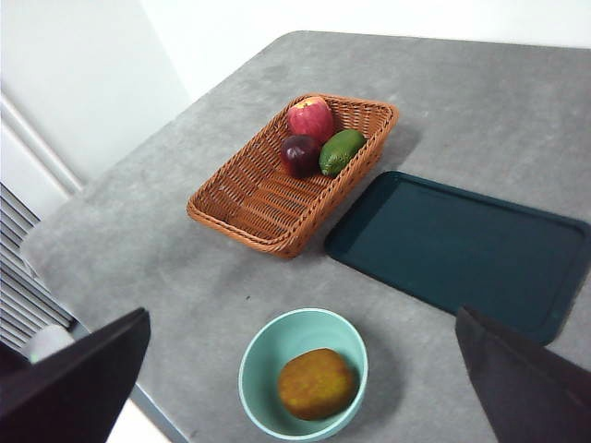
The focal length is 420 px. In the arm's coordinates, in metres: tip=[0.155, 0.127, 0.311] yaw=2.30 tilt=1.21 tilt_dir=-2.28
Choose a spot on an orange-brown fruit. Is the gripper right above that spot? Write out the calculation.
Orange-brown fruit: at (317, 384)
Spot straight below the gripper: below the image
Error right in the image ≈ -0.070 m
Error up in the image ≈ 0.104 m
Image right, in the arm's axes = (cos(yaw), sin(yaw)) = (cos(2.30), sin(2.30)) = (-0.666, 0.746)
Image up, in the arm's axes = (-sin(yaw), cos(yaw)) = (-0.746, -0.666)
Move = error right × image right + error up × image up = -0.070 × (-0.666, 0.746) + 0.104 × (-0.746, -0.666) = (-0.031, -0.121) m
Target = tip + move = (0.155, 0.127) + (-0.031, -0.121) = (0.124, 0.006) m
Length of the move = √((-0.031)² + (-0.121)²) = 0.125 m
Lined up (within 0.02 m)? 0.125 ≥ 0.02, so no
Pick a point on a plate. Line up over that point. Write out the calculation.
Plate: at (462, 245)
Spot straight below the gripper: below the image
Error right in the image ≈ 0.097 m
Error up in the image ≈ 0.260 m
Image right, in the arm's axes = (cos(yaw), sin(yaw)) = (cos(2.30), sin(2.30)) = (-0.666, 0.746)
Image up, in the arm's axes = (-sin(yaw), cos(yaw)) = (-0.746, -0.666)
Move = error right × image right + error up × image up = 0.097 × (-0.666, 0.746) + 0.260 × (-0.746, -0.666) = (-0.259, -0.101) m
Target = tip + move = (0.155, 0.127) + (-0.259, -0.101) = (-0.104, 0.026) m
Length of the move = √((-0.259)² + (-0.101)²) = 0.278 m
Lined up before moving (within 0.02 m)? 0.278 ≥ 0.02, so no
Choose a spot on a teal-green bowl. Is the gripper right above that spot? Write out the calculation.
Teal-green bowl: at (277, 347)
Spot straight below the gripper: below the image
Error right in the image ≈ -0.112 m
Error up in the image ≈ 0.151 m
Image right, in the arm's axes = (cos(yaw), sin(yaw)) = (cos(2.30), sin(2.30)) = (-0.666, 0.746)
Image up, in the arm's axes = (-sin(yaw), cos(yaw)) = (-0.746, -0.666)
Move = error right × image right + error up × image up = -0.112 × (-0.666, 0.746) + 0.151 × (-0.746, -0.666) = (-0.038, -0.184) m
Target = tip + move = (0.155, 0.127) + (-0.038, -0.184) = (0.117, -0.057) m
Length of the move = √((-0.038)² + (-0.184)²) = 0.188 m
Lined up (within 0.02 m)? 0.188 ≥ 0.02, so no
